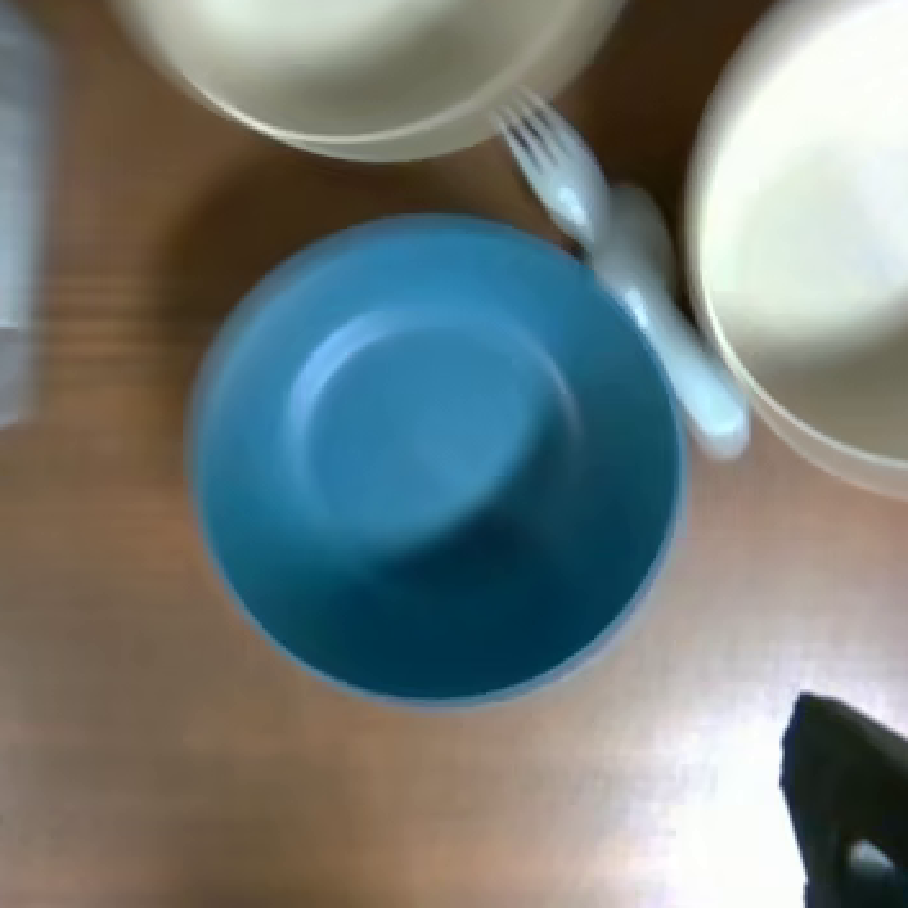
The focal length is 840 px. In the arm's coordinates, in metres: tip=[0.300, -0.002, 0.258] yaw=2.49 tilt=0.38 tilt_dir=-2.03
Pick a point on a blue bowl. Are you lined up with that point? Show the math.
Blue bowl: at (435, 446)
Going straight down, the gripper lands at: (389, 490)
Gap right in the image: about 0.020 m
Gap up in the image: about 0.019 m
Image right, in the arm's axes = (cos(yaw), sin(yaw)) = (cos(2.49), sin(2.49)) = (-0.795, 0.606)
Image up, in the arm's axes = (-sin(yaw), cos(yaw)) = (-0.606, -0.795)
Move = gap right * image right + gap up * image up = 0.020 * (-0.795, 0.606) + 0.019 * (-0.606, -0.795) = (-0.027, -0.003) m
Target = tip + move = (0.300, -0.002) + (-0.027, -0.003) = (0.273, -0.005) m
Length of the move = sqrt((-0.027)^2 + (-0.003)^2) = 0.027 m
Lined up (within 0.02 m)? 0.027 >= 0.02, so no
